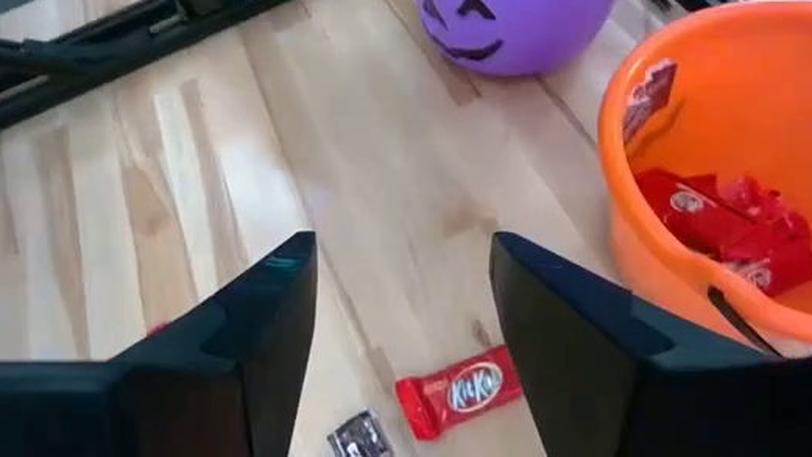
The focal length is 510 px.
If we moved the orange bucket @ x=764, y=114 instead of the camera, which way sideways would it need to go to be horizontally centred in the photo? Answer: left
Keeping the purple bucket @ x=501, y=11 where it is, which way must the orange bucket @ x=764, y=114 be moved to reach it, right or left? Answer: left
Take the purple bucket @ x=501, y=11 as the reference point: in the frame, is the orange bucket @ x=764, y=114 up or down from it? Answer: down
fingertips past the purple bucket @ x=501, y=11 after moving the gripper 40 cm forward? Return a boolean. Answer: True
